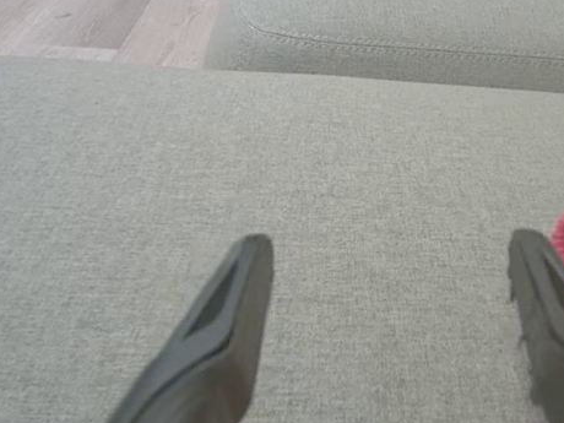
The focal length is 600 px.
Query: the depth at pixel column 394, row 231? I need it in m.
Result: ~0.246 m
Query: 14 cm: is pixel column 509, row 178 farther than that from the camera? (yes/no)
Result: Yes
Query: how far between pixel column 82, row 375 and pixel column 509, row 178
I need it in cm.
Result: ~19.9 cm
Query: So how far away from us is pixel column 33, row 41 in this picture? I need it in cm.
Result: ~124.3 cm
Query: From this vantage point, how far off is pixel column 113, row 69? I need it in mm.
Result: ~394 mm
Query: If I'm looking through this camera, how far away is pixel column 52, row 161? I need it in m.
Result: ~0.292 m
